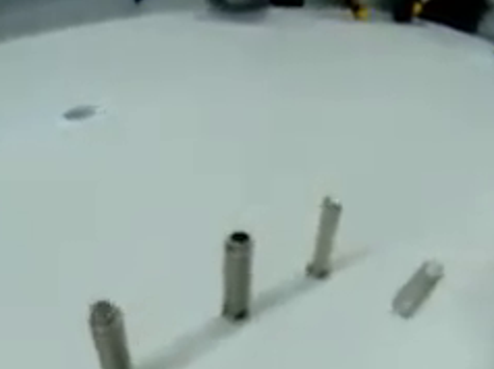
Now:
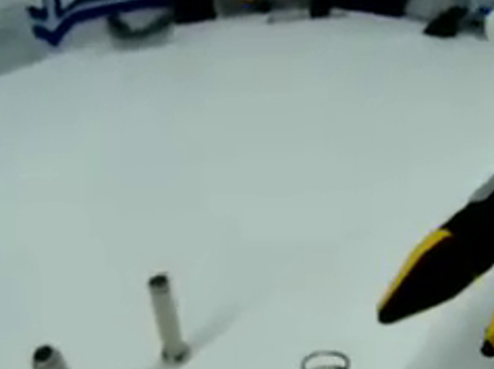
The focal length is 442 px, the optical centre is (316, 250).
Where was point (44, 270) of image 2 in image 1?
[185, 190]
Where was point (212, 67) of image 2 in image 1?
[311, 51]
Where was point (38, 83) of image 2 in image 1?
[140, 36]
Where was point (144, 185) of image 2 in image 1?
[270, 138]
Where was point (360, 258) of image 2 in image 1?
[459, 227]
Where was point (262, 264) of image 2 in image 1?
[383, 217]
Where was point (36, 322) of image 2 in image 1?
[182, 230]
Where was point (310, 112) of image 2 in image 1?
[406, 106]
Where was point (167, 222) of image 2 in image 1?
[297, 171]
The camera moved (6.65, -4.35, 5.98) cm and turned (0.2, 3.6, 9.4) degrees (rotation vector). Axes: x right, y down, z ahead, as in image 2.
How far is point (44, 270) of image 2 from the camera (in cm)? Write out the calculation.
Match in image 1: (185, 190)
Lens distortion: too large to triangulate
Depth by eye ≈ 28.6 cm
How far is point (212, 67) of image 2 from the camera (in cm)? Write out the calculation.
Match in image 1: (311, 51)
Lens distortion: too large to triangulate
Depth by eye ≈ 74.4 cm
